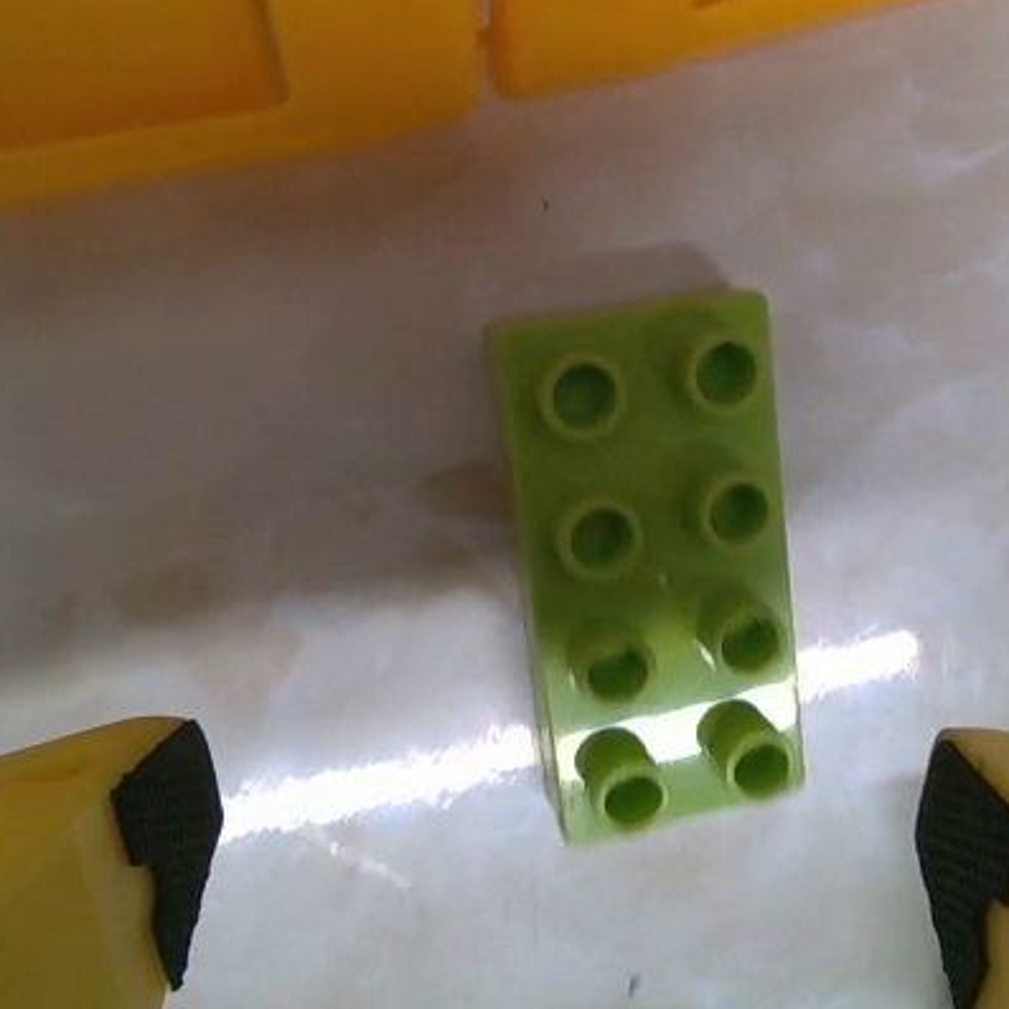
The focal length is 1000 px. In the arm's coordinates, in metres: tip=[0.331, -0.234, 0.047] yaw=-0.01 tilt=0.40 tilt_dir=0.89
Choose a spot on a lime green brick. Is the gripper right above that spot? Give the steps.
Lime green brick: pixel (644, 560)
Where the gripper would land: (500, 649)
Offset right in the picture ≈ 0.015 m
Offset up in the picture ≈ 0.014 m
Picture right, in the arm's axes = (cos(yaw), sin(yaw)) = (cos(-0.01), sin(-0.01)) = (1.000, -0.010)
Picture up, in the arm's axes = (-sin(yaw), cos(yaw)) = (0.010, 1.000)
Move = offset right × picture right + offset up × picture up = 0.015 × (1.000, -0.010) + 0.014 × (0.010, 1.000) = (0.015, 0.014) m
New position = tip + move = (0.331, -0.234) + (0.015, 0.014) = (0.346, -0.220) m
Distance to move = √(0.015² + 0.014²) = 0.021 m
Lined up (within 0.02 m)? 0.021 ≥ 0.02, so no
